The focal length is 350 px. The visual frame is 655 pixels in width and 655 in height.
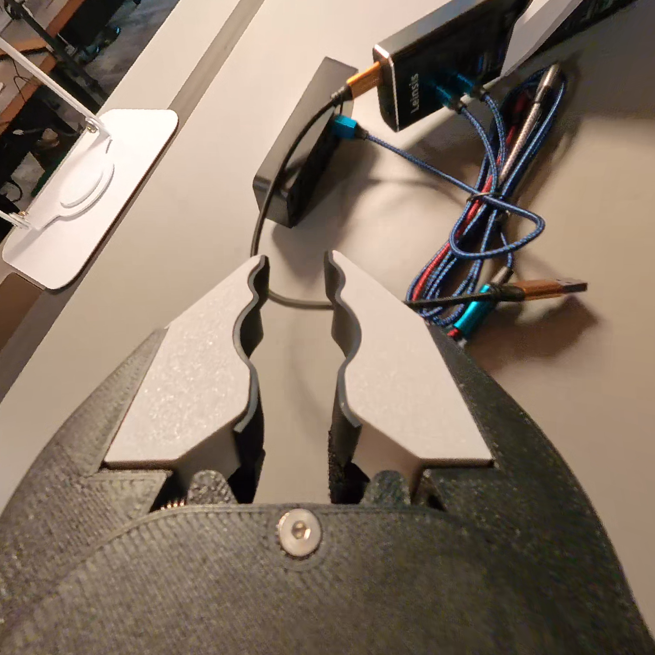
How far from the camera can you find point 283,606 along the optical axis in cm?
4.7

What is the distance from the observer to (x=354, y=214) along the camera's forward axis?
23.5 cm

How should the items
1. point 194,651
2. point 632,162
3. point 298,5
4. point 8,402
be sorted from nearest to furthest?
point 194,651 < point 632,162 < point 8,402 < point 298,5

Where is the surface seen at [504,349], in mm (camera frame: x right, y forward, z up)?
(85, 181, -9)

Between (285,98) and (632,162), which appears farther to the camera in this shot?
(285,98)

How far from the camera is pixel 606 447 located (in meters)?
0.158

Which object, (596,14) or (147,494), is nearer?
(147,494)

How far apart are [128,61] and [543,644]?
362.4 centimetres

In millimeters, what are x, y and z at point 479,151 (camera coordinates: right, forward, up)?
(94, 220, 111)

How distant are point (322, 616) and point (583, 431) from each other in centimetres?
15.7

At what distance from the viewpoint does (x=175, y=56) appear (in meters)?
0.403

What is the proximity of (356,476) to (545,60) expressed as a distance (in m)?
0.279

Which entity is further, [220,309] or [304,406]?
[304,406]

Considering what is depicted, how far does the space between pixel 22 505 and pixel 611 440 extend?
193 millimetres

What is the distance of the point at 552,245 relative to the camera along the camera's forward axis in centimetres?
18.8

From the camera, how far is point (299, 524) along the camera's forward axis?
2.19 inches

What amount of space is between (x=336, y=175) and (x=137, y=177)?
0.724 ft

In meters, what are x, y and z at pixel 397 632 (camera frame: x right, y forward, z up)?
(0.008, 0.046, -0.036)

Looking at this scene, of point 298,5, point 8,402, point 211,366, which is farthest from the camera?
point 298,5

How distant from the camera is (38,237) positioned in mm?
356

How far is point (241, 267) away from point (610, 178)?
0.199 metres

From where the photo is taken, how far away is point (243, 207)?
0.896 feet

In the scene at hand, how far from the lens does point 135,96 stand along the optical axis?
40.4cm
